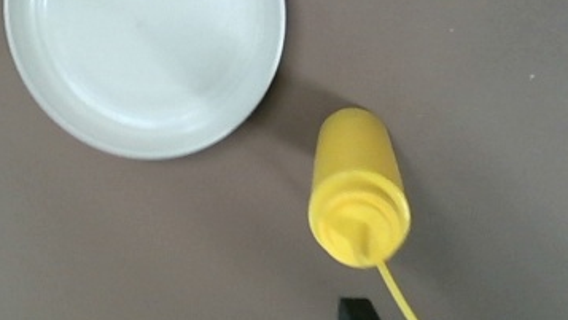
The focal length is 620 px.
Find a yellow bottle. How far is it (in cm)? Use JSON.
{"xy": [358, 180], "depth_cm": 29.3}
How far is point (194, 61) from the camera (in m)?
0.430
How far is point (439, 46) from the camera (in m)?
0.399
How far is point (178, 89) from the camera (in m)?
0.436
